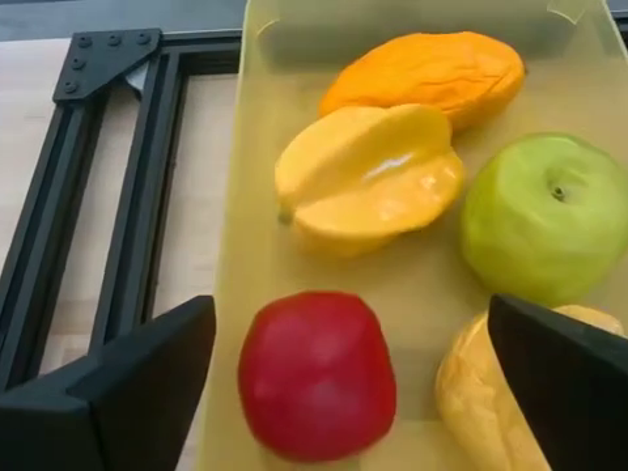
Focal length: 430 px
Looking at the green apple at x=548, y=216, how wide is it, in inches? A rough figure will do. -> 3 inches.
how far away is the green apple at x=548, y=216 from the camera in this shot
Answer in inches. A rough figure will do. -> 7 inches.
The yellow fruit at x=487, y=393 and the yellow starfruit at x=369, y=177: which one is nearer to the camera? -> The yellow fruit.
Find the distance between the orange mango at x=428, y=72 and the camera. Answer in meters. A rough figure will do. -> 0.22 meters.
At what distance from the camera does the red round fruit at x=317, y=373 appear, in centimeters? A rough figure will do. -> 15 centimeters.
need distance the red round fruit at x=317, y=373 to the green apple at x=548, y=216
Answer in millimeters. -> 109 millimeters.
